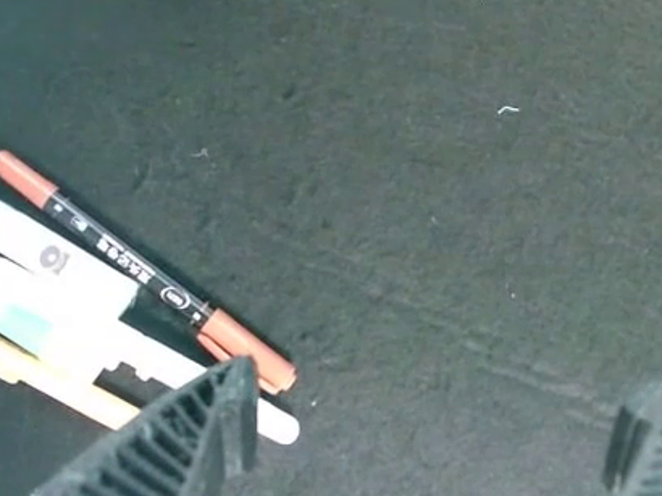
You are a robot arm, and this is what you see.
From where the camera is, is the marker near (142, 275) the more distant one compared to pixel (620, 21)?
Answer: no
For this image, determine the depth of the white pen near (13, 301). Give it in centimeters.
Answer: 27.1 centimetres
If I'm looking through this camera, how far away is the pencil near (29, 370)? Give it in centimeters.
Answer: 27.7 centimetres
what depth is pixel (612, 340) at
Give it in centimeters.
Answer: 32.1 centimetres
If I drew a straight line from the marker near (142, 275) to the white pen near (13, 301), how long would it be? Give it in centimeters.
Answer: 4.9 centimetres
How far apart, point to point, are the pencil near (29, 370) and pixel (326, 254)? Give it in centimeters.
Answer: 12.7 centimetres
